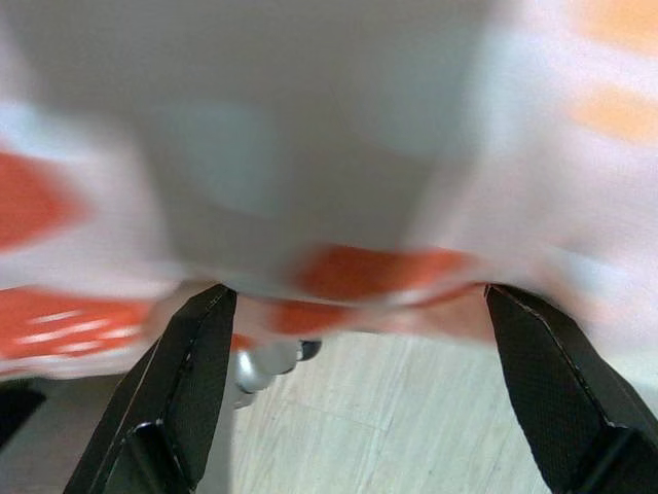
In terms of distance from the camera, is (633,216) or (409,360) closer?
(633,216)

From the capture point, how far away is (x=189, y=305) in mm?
89

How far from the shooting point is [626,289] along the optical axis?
8.7 centimetres

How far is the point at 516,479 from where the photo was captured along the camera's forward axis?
609mm

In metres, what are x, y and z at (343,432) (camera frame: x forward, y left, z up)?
(0.618, -0.018, -0.287)

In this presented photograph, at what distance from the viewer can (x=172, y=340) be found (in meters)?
0.082

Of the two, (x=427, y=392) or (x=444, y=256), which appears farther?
(x=427, y=392)

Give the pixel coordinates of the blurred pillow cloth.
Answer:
[309,135]

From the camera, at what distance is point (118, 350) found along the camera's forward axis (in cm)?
12.2

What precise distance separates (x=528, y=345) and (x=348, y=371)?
1.798ft

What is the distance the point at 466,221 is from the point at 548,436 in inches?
1.75

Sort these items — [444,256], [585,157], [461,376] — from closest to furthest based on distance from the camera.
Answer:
[585,157] < [444,256] < [461,376]

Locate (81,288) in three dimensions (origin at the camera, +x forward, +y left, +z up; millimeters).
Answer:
(109, 66, -13)

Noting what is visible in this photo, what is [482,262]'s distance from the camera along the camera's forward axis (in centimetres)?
9.5

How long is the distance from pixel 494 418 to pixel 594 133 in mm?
632

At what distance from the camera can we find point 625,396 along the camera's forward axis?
7.0 centimetres

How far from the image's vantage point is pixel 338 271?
92 mm

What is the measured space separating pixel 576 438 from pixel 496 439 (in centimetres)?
62.4
